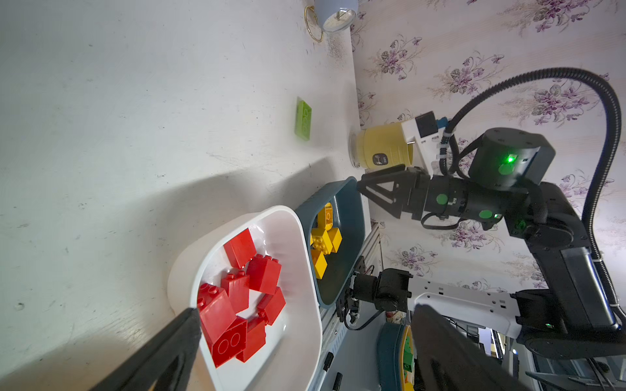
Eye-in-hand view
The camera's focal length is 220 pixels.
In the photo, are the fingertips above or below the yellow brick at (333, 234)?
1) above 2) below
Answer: 2) below
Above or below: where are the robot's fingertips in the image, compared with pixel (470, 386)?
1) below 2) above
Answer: 2) above
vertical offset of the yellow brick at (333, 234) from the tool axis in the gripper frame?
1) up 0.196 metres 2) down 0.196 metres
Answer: 2) down 0.196 metres
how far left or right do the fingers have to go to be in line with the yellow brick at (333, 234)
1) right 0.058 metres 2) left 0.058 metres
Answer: 1) right 0.058 metres
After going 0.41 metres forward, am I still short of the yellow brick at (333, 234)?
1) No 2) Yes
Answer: 1) No
